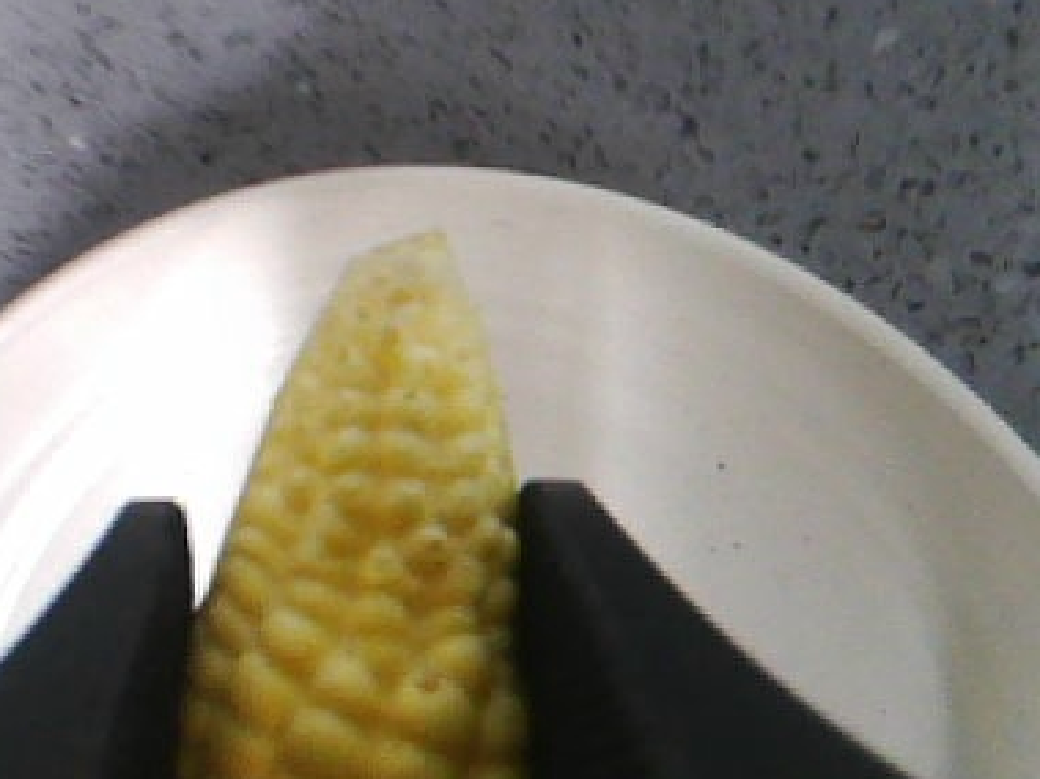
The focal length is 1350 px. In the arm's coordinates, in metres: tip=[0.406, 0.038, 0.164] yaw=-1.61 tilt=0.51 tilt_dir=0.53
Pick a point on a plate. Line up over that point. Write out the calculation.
Plate: pixel (830, 492)
Spot straight below the gripper: (361, 575)
Error right in the image ≈ 0.044 m
Error up in the image ≈ 0.001 m
Image right, in the arm's axes = (cos(yaw), sin(yaw)) = (cos(-1.61), sin(-1.61)) = (-0.039, -0.999)
Image up, in the arm's axes = (-sin(yaw), cos(yaw)) = (0.999, -0.039)
Move = error right × image right + error up × image up = 0.044 × (-0.039, -0.999) + 0.001 × (0.999, -0.039) = (-0.001, -0.044) m
New position = tip + move = (0.406, 0.038) + (-0.001, -0.044) = (0.405, -0.006) m
Length of the move = √((-0.001)² + (-0.044)²) = 0.044 m
Lined up before moving (within 0.02 m)? 0.044 ≥ 0.02, so no
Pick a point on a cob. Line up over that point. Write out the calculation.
Cob: pixel (355, 739)
Spot straight below the gripper: (361, 575)
Error right in the image ≈ 0.005 m
Error up in the image ≈ -0.008 m
Image right, in the arm's axes = (cos(yaw), sin(yaw)) = (cos(-1.61), sin(-1.61)) = (-0.039, -0.999)
Image up, in the arm's axes = (-sin(yaw), cos(yaw)) = (0.999, -0.039)
Move = error right × image right + error up × image up = 0.005 × (-0.039, -0.999) + (-0.008) × (0.999, -0.039) = (-0.008, -0.005) m
New position = tip + move = (0.406, 0.038) + (-0.008, -0.005) = (0.398, 0.033) m
Length of the move = √((-0.008)² + (-0.005)²) = 0.009 m
Lined up before moving (within 0.02 m)? 0.009 < 0.02, so yes
